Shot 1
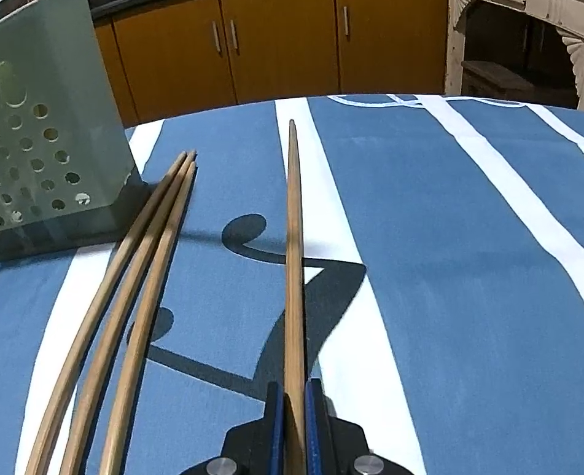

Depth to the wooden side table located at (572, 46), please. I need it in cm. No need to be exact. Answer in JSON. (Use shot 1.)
{"value_cm": 56}
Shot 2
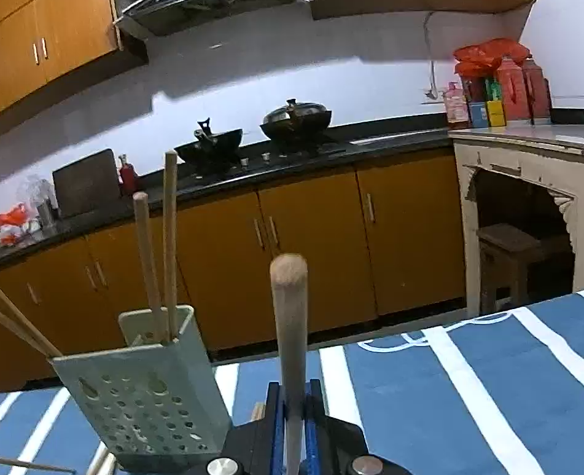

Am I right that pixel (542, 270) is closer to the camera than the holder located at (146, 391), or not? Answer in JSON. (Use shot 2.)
{"value": false}
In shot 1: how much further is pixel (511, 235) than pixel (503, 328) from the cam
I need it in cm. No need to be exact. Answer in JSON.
{"value_cm": 4}
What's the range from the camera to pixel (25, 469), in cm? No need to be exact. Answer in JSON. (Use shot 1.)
{"value_cm": 10}
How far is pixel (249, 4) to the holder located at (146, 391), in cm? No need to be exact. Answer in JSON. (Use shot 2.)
{"value_cm": 192}
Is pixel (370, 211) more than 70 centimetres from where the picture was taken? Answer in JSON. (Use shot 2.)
{"value": true}
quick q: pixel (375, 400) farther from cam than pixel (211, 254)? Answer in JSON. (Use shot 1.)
{"value": false}
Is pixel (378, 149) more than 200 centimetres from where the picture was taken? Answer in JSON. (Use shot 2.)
{"value": false}
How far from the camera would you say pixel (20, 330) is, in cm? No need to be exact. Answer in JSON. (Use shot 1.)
{"value_cm": 16}
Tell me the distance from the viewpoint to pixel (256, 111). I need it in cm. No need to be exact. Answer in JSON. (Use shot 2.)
{"value_cm": 190}
